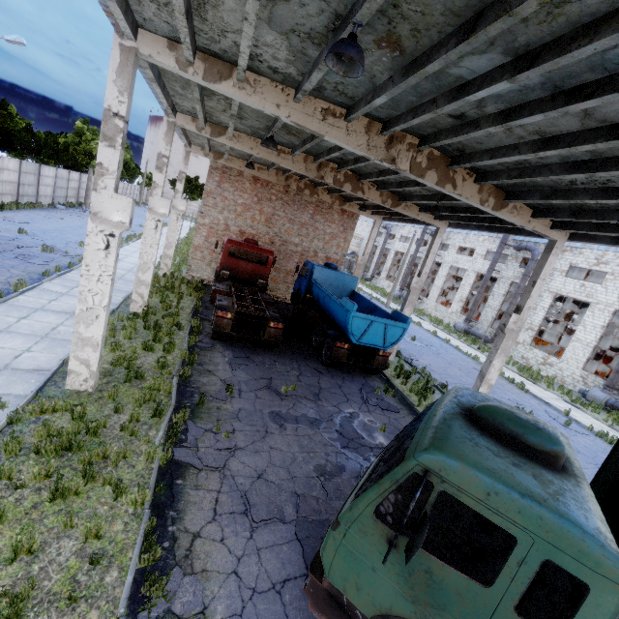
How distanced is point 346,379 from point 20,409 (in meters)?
10.2

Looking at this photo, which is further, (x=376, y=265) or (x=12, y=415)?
(x=376, y=265)

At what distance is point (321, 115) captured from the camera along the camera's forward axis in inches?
285

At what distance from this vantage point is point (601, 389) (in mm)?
22906

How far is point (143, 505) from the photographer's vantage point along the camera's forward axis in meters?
5.42

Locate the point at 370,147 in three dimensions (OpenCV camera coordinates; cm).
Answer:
(154, -406, 776)

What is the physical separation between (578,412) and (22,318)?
2835cm

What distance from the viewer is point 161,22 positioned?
559 centimetres

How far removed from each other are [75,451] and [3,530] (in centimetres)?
159

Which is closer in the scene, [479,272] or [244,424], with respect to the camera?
[244,424]

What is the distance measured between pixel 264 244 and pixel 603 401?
1020 inches

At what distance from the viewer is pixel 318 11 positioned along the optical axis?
429 centimetres

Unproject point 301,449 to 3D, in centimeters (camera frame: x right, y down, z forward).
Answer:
(-22, 368, 816)

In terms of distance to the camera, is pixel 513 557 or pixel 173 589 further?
pixel 173 589

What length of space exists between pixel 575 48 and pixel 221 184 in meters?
18.8

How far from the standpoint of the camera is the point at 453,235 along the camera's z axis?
40.2m

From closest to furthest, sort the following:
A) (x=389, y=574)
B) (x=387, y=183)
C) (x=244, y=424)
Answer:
(x=389, y=574), (x=244, y=424), (x=387, y=183)

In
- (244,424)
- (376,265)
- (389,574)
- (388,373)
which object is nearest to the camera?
(389,574)

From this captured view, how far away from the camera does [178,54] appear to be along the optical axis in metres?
6.18

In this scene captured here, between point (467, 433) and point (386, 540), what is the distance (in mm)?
1507

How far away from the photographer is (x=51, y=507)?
4996 millimetres

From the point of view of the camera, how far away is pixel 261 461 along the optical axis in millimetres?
7312

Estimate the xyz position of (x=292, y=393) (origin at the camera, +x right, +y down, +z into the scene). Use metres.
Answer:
(-0.58, 2.87, 10.61)
